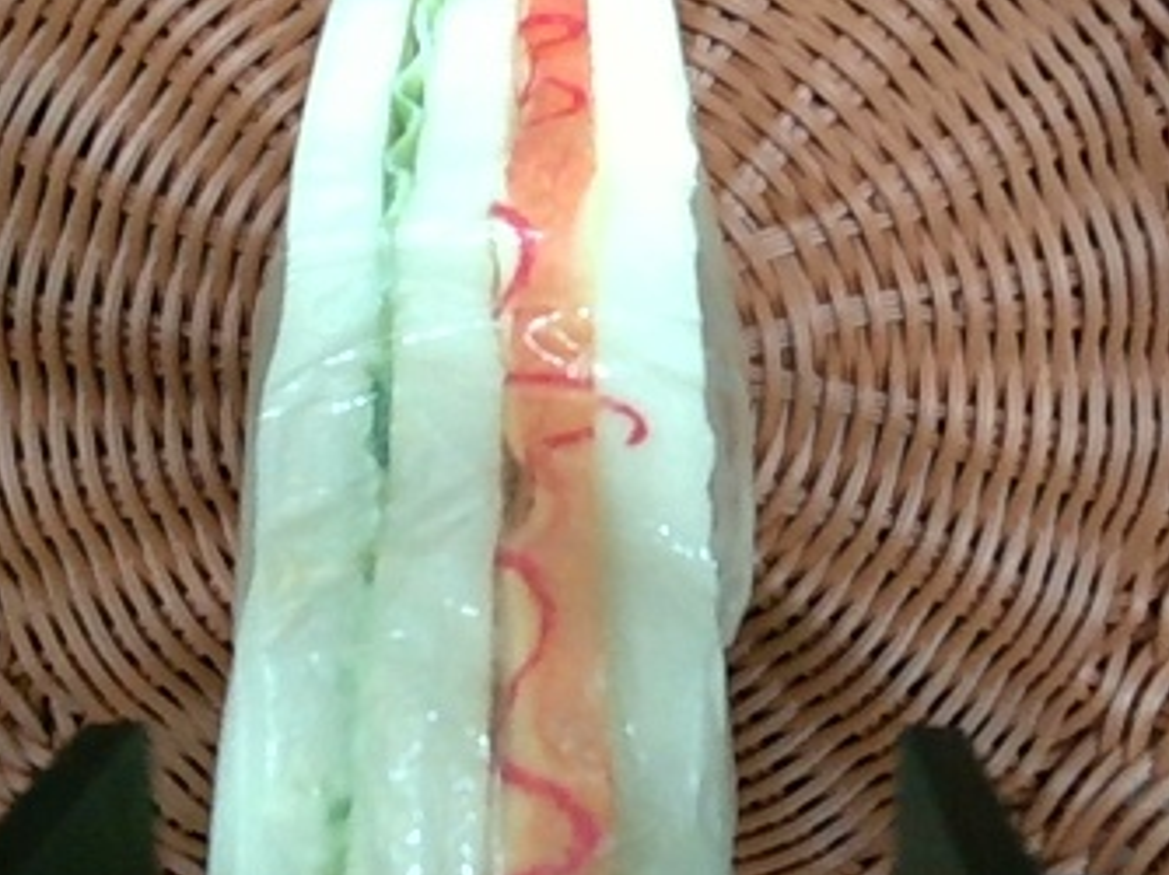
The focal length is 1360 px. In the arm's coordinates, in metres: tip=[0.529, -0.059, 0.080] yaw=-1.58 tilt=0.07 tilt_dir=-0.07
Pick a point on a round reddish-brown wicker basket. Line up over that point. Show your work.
Round reddish-brown wicker basket: at (1160, 131)
Spot straight below the gripper: (535, 757)
Gap right in the image ~ 0.099 m
Gap up in the image ~ 0.076 m
Image right, in the arm's axes = (cos(yaw), sin(yaw)) = (cos(-1.58), sin(-1.58)) = (-0.009, -1.000)
Image up, in the arm's axes = (-sin(yaw), cos(yaw)) = (1.000, -0.009)
Move = gap right * image right + gap up * image up = 0.099 * (-0.009, -1.000) + 0.076 * (1.000, -0.009) = (0.075, -0.100) m
New position = tip + move = (0.529, -0.059) + (0.075, -0.100) = (0.604, -0.159) m
Length of the move = sqrt(0.075**2 + (-0.100)**2) = 0.125 m
Lined up before moving (within 0.02 m)? 0.125 >= 0.02, so no
